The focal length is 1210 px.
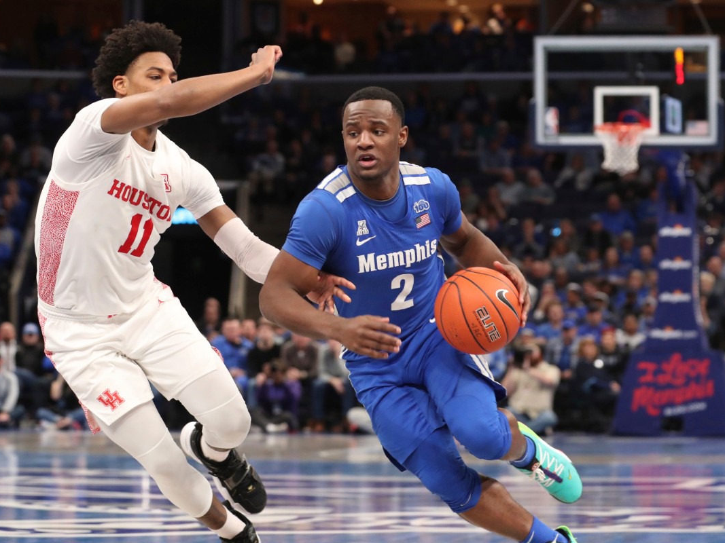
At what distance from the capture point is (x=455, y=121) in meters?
24.2

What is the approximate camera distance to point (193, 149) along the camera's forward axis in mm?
24667

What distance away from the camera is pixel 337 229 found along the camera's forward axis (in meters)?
5.46

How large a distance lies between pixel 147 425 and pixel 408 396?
123 centimetres

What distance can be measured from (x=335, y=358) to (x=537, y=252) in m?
4.26

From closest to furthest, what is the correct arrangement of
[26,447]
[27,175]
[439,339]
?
[439,339] < [26,447] < [27,175]

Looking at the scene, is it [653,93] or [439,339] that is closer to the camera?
[439,339]

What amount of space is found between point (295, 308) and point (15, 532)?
2.88 metres

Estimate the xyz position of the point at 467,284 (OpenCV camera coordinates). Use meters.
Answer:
(0.48, 0.06, 5.53)

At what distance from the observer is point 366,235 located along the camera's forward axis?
5536 mm

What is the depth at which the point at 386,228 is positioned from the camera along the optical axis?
220 inches

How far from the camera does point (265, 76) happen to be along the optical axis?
5074mm

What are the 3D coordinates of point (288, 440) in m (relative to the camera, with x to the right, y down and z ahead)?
(-0.89, 2.03, 14.55)

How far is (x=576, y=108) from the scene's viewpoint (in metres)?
20.9

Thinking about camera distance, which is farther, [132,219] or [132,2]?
[132,2]

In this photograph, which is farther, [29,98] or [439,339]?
[29,98]

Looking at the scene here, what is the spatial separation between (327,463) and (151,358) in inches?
240

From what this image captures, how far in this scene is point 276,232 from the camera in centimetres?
2247

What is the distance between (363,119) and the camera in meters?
5.50

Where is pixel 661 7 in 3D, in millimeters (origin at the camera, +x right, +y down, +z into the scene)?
(3573, -3155, 14548)

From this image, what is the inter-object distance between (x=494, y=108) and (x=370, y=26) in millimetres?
6231

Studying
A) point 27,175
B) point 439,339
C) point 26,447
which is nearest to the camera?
point 439,339

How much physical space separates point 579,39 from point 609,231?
5324mm
